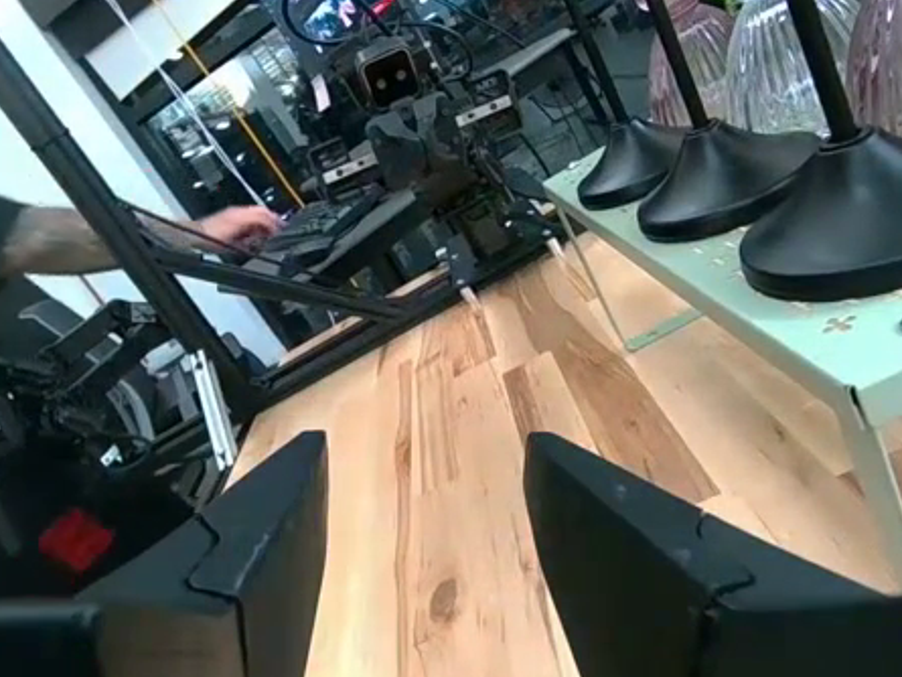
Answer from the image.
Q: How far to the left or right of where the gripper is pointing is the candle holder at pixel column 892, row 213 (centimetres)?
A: 11.7 right
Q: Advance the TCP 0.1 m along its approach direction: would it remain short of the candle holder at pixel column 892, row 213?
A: No
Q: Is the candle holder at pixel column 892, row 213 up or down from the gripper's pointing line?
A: up
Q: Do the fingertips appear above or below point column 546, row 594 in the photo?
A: Above
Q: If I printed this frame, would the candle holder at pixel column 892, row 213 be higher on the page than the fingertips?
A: Yes
